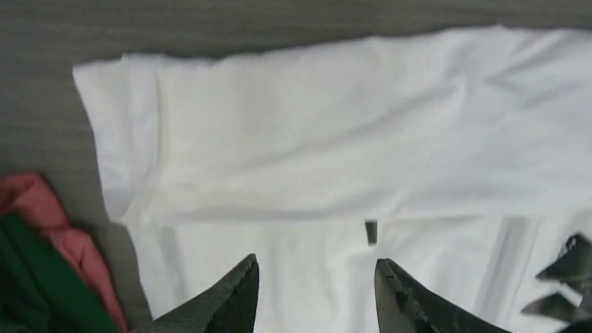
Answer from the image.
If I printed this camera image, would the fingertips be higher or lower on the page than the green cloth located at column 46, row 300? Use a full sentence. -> The fingertips are higher in the camera image.
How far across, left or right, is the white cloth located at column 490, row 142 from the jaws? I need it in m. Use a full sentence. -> The horizontal offset in the image from the tool tip to the white cloth located at column 490, row 142 is 0.119 metres right.
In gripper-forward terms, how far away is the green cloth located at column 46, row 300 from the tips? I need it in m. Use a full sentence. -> The approach-axis offset between the TCP and the green cloth located at column 46, row 300 is 0.061 metres.
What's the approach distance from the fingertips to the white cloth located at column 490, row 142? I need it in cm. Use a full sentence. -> For the fingertips to be even with the white cloth located at column 490, row 142, the arm must advance 13.9 centimetres.
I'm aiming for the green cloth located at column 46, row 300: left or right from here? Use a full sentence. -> To bring the tool in line with the green cloth located at column 46, row 300, nudge it left.
